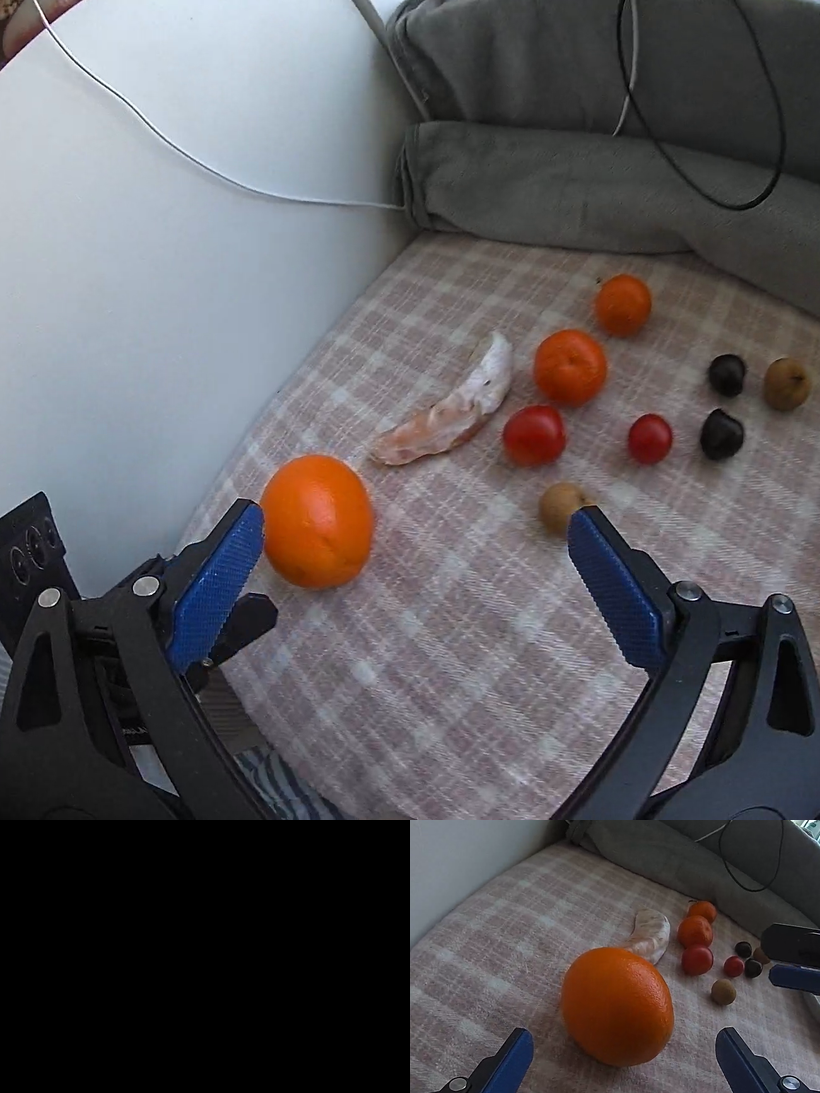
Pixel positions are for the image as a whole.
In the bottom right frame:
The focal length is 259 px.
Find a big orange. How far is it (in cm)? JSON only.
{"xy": [618, 1006], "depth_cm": 12.9}
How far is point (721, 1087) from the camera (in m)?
0.174
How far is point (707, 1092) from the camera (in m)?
0.167
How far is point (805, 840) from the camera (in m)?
0.321
